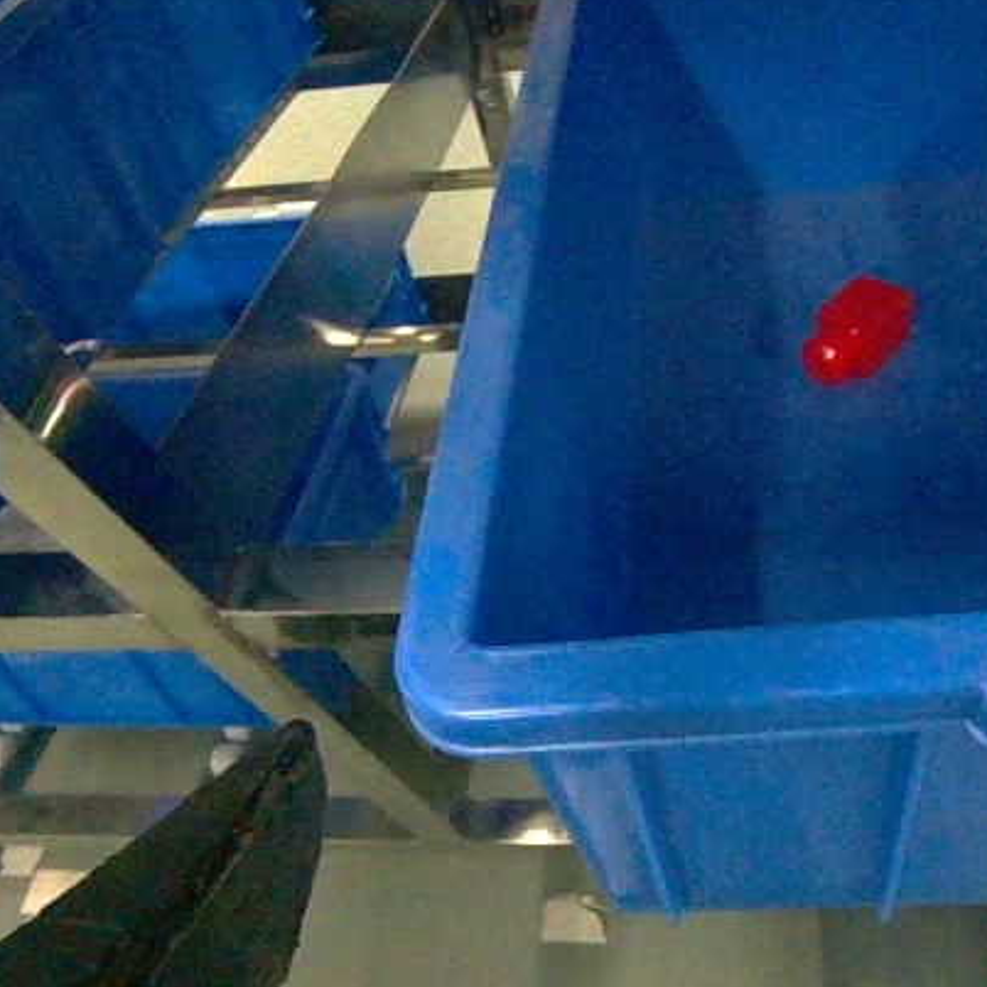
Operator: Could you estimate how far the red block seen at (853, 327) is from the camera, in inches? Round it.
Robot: About 19 inches
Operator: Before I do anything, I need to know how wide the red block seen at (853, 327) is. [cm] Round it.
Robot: About 4 centimetres
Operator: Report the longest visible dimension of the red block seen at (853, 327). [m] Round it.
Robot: About 0.07 metres
